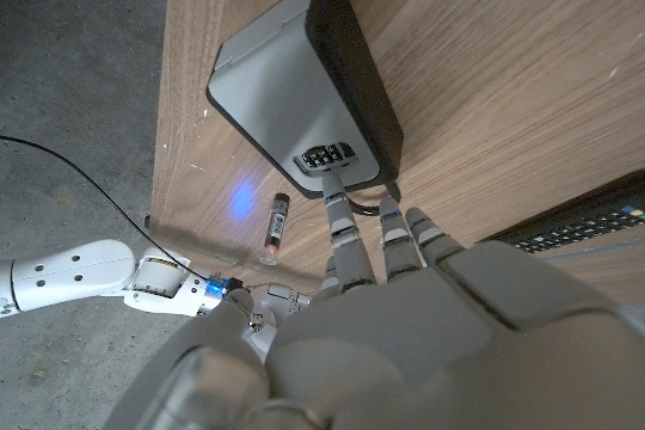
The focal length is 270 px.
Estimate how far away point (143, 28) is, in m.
0.868
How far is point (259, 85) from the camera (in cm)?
14.6
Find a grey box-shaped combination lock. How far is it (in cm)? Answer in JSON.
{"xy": [295, 88], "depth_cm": 14.3}
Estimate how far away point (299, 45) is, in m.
0.123
